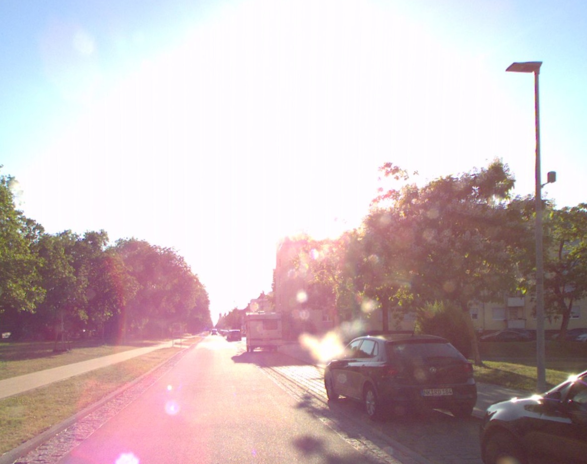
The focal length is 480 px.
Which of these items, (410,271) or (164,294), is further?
(164,294)

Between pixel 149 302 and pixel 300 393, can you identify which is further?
pixel 149 302

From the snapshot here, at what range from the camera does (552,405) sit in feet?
12.5

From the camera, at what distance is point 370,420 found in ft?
26.4

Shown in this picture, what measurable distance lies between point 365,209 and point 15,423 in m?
11.8

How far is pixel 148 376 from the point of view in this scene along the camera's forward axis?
16.4 metres

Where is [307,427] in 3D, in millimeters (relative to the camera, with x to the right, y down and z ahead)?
(213, 3055, 7407)

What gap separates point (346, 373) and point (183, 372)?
10.2 m

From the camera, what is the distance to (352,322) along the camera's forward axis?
67.8 m

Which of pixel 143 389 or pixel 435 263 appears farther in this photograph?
pixel 435 263

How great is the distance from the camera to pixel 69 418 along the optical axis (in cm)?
745

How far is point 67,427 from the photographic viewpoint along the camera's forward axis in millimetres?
6941

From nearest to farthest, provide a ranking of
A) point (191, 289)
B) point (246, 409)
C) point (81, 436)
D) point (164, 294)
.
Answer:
point (81, 436) < point (246, 409) < point (164, 294) < point (191, 289)

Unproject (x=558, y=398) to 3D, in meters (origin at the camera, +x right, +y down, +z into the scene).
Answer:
(1.91, 1.23, 3.77)

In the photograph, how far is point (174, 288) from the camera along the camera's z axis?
204 feet

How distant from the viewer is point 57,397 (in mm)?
9779

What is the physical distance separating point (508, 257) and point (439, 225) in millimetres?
2329

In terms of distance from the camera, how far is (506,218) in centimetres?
1436

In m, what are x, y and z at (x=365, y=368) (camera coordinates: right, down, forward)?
(1.24, 2.41, 8.66)

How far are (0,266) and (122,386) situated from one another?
35.8 metres

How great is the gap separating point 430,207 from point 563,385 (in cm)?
1074

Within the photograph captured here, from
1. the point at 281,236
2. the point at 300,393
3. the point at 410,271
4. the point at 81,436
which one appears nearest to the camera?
the point at 81,436

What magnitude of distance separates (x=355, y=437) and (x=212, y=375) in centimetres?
1029
